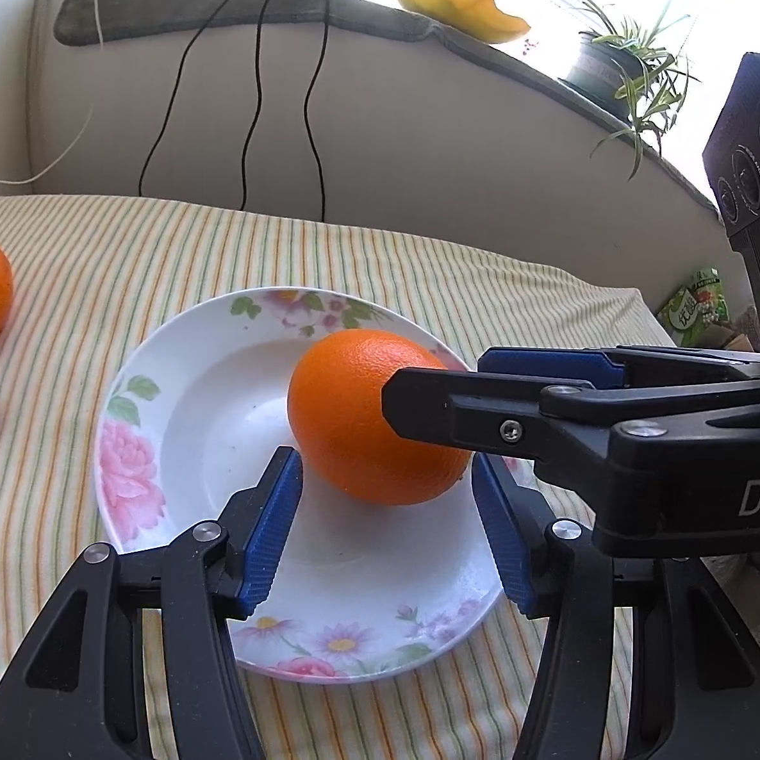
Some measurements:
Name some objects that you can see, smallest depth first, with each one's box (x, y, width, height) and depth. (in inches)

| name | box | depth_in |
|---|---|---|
| orange fruit | [288, 329, 182, 176] | 5.0 |
| white floral plate | [93, 288, 407, 395] | 6.0 |
| green snack bag | [656, 268, 73, 79] | 25.3 |

